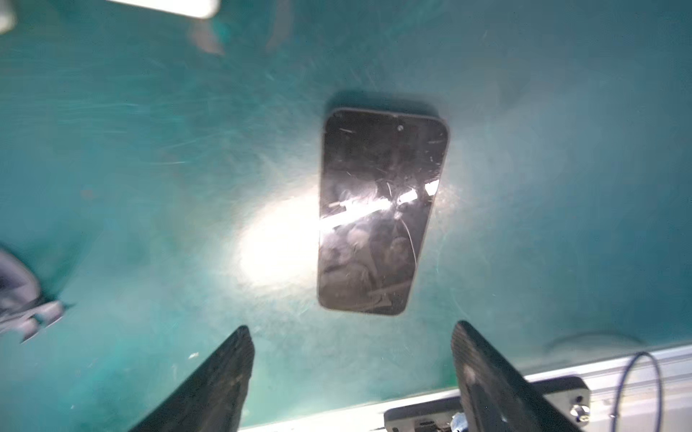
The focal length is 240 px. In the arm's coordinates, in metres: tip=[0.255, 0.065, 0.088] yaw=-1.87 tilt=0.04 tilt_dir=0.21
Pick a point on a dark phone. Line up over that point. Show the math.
Dark phone: at (383, 150)
Going straight down, the gripper lands at: (349, 234)
Offset right in the picture: about 0.020 m
Offset up in the picture: about 0.054 m
Picture right, in the arm's axes = (cos(yaw), sin(yaw)) = (cos(-1.87), sin(-1.87)) = (-0.295, -0.956)
Picture up, in the arm's axes = (-sin(yaw), cos(yaw)) = (0.956, -0.295)
Move = offset right * picture right + offset up * picture up = 0.020 * (-0.295, -0.956) + 0.054 * (0.956, -0.295) = (0.046, -0.035) m
New position = tip + move = (0.255, 0.065) + (0.046, -0.035) = (0.301, 0.030) m
Distance to move = sqrt(0.046^2 + (-0.035)^2) = 0.058 m
Already lined up (within 0.02 m)? 0.058 >= 0.02, so no
